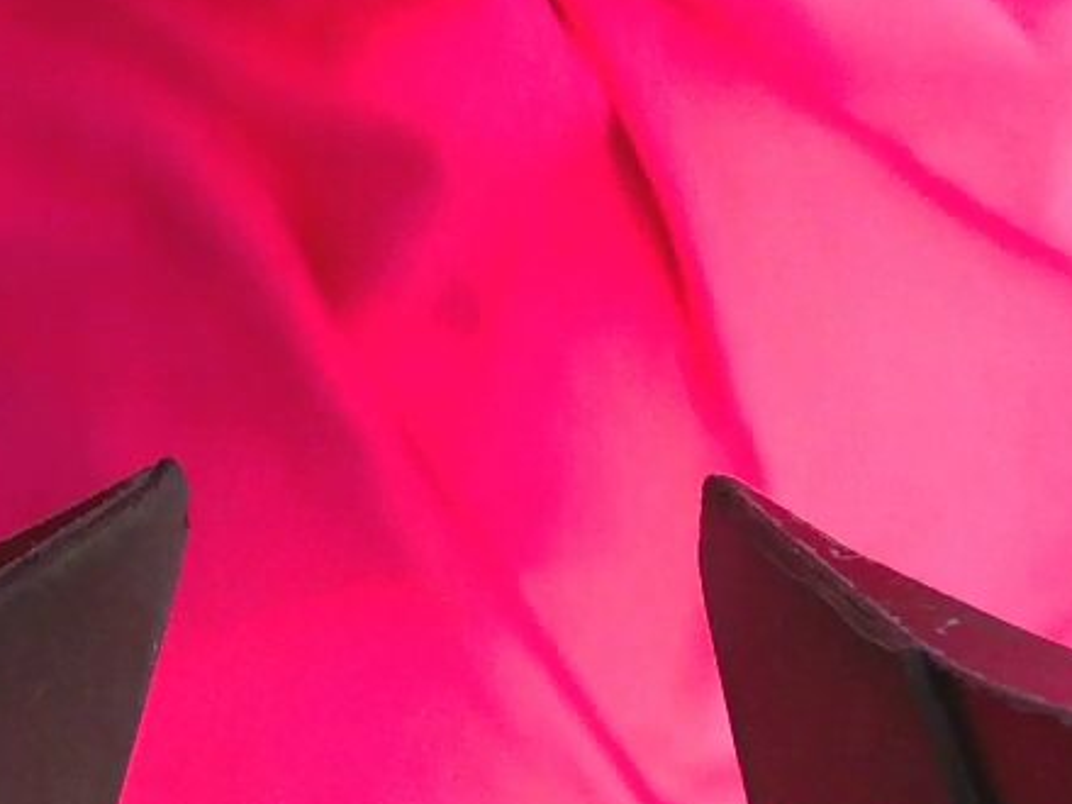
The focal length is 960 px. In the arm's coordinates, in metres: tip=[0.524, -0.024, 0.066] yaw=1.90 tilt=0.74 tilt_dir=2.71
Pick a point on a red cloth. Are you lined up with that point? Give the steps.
Red cloth: pixel (449, 166)
Where the gripper would land if lowered vertically: (322, 396)
Offset right in the image ≈ 0.026 m
Offset up in the image ≈ 0.043 m
Image right, in the arm's axes = (cos(yaw), sin(yaw)) = (cos(1.90), sin(1.90)) = (-0.323, 0.946)
Image up, in the arm's axes = (-sin(yaw), cos(yaw)) = (-0.946, -0.323)
Move = offset right × image right + offset up × image up = 0.026 × (-0.323, 0.946) + 0.043 × (-0.946, -0.323) = (-0.049, 0.011) m
Goal = tip + move = (0.524, -0.024) + (-0.049, 0.011) = (0.475, -0.013) m
Length of the move = √((-0.049)² + 0.011²) = 0.050 m
Lined up (within 0.02 m)? 0.050 ≥ 0.02, so no
